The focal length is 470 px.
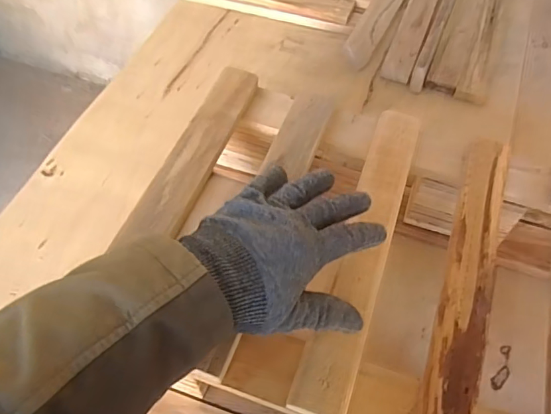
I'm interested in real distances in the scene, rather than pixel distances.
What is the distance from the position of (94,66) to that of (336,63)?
1049 millimetres

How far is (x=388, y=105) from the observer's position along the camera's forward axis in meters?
0.746

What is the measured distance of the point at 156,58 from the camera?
800mm

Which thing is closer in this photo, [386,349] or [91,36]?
[386,349]

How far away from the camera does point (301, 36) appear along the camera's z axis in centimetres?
84.5

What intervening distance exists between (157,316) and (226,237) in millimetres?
86

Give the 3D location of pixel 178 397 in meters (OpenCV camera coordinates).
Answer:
(-0.099, 0.194, 0.474)

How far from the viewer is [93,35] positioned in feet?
4.775

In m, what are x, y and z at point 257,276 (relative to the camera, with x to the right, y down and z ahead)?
(-0.012, 0.048, 0.322)

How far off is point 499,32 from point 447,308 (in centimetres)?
63.3

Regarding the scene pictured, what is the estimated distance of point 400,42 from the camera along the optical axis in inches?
32.07

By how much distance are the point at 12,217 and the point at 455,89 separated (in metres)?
0.679

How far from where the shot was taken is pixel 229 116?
538 mm

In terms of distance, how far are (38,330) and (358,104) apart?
60.1cm

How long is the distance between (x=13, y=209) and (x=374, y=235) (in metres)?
0.478

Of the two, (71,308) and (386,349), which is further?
(386,349)

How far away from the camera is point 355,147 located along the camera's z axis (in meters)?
0.551

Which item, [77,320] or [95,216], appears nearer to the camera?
[77,320]

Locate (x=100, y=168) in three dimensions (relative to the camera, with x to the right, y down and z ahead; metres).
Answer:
(-0.244, -0.053, 0.659)

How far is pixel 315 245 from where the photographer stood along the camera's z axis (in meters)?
0.347

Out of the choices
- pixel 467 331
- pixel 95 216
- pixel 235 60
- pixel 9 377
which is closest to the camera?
pixel 9 377

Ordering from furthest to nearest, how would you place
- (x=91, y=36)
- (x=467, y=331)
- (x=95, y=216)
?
(x=91, y=36), (x=95, y=216), (x=467, y=331)

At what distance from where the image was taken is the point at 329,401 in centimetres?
36.8
